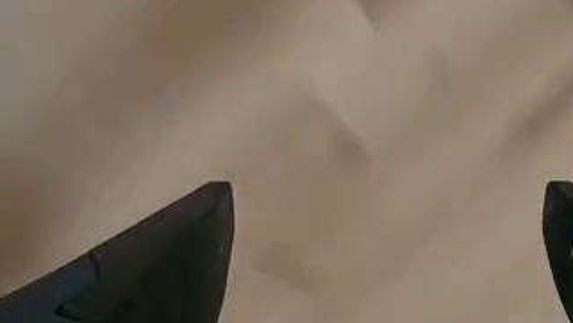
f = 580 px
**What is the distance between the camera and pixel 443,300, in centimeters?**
Roughly 30.9 centimeters.

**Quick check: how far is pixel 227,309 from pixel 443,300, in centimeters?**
Roughly 11.4 centimeters.

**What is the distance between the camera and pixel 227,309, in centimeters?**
Roughly 28.7 centimeters.

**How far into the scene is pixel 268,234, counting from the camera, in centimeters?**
Roughly 27.8 centimeters.

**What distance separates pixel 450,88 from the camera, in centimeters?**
Roughly 27.0 centimeters.

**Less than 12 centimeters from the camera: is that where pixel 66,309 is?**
Yes.

